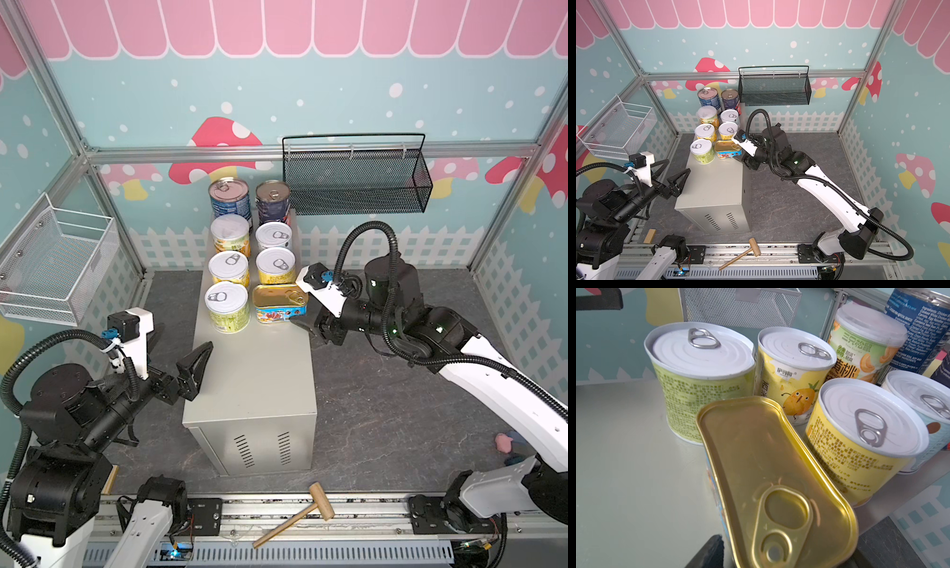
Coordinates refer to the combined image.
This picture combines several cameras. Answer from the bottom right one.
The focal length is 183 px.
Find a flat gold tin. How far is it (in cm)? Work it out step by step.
Pixel: (762, 471)
Edge pixels: (719, 508), (826, 475)
Size in pixels = sqrt((826 - 719)**2 + (508 - 475)**2) = 112 px
Real size ~ 5.3 cm
Depth = focal length * real size / size in pixels = 183 * 5.3 / 112 = 8.7 cm
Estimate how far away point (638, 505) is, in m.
0.115
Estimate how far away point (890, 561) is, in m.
0.474
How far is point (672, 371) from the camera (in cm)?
11.0
